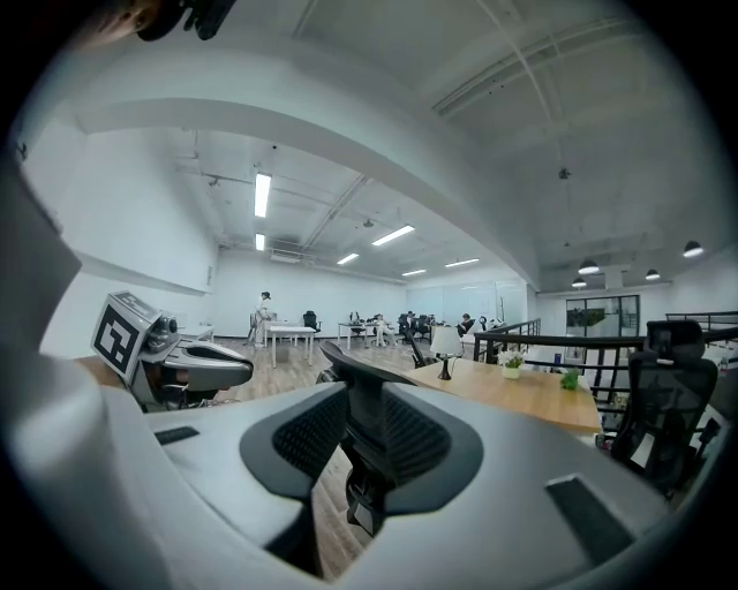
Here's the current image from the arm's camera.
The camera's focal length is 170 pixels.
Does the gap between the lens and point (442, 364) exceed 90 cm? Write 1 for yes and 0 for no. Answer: 1
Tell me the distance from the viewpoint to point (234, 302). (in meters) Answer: 4.614 m.
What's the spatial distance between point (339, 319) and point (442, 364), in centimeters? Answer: 512.1 cm.
